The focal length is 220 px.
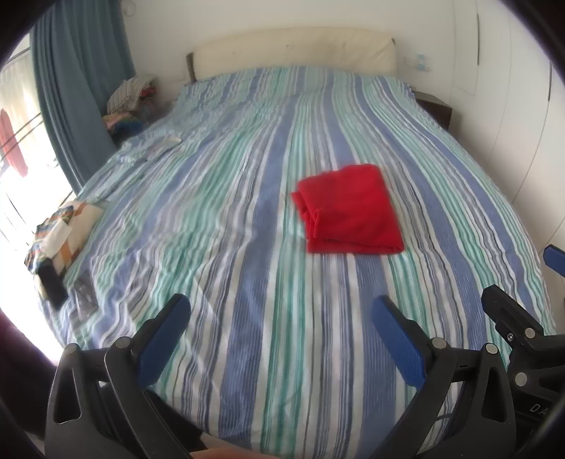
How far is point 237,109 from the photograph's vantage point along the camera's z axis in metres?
1.067

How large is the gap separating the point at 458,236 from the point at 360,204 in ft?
0.816

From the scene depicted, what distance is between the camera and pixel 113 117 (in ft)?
4.396

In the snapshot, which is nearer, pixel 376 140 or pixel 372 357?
pixel 372 357

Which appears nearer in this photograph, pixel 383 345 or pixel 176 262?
pixel 383 345

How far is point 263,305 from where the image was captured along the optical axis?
0.335 metres

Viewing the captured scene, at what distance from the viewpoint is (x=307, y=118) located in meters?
0.861

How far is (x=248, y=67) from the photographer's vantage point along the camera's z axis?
129.6 centimetres

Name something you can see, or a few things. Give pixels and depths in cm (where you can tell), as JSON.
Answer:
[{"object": "striped bedspread", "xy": [219, 219], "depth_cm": 47.1}, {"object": "red garment", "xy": [349, 209], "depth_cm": 40.0}, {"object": "cream headboard", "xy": [292, 48], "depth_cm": 115.5}, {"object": "blue curtain", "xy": [77, 84]}]

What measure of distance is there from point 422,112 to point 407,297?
42.60 inches

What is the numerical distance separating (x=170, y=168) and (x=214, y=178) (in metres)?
0.238

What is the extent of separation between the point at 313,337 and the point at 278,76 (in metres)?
1.541

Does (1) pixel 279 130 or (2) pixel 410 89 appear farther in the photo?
(2) pixel 410 89

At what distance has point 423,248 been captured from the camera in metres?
0.363

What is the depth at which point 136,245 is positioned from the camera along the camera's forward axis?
0.456 meters

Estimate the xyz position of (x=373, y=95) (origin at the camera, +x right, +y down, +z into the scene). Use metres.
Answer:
(0.553, -0.811, 1.009)

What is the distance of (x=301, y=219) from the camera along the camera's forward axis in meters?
0.446

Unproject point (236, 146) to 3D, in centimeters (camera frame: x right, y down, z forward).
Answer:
(-15.2, -30.8, 71.7)
